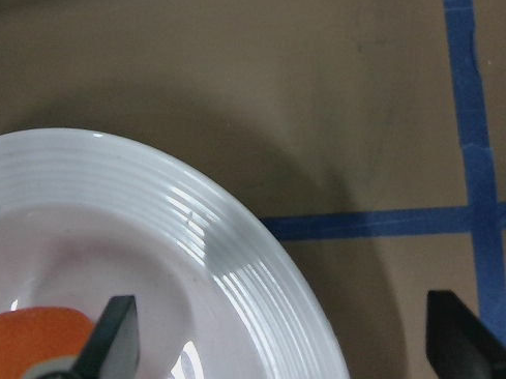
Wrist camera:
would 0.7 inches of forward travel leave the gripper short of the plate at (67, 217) yes
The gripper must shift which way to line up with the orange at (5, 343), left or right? That's left.
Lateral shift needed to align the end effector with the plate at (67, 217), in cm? 8.3 centimetres left or so.
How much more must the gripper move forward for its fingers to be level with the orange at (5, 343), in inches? About 0.3 inches along the axis.
